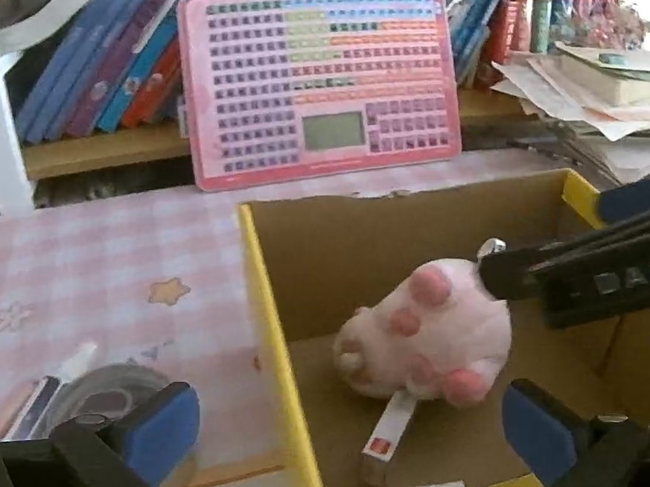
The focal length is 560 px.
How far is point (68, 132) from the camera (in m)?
0.598
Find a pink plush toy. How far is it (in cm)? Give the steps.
Pixel: (439, 337)
Opposite edges: (392, 292), (468, 405)
Apparent size = √((468 − 392)² + (405 − 292)²) = 136 px
Physical size ≈ 7.7 cm
Distance = focal length × physical size / apparent size = 560 × 7.7 / 136 = 31.7 cm
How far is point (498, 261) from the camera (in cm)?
20.7
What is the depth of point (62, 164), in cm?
55.3
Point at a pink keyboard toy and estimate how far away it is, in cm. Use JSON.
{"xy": [307, 82], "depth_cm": 59.2}
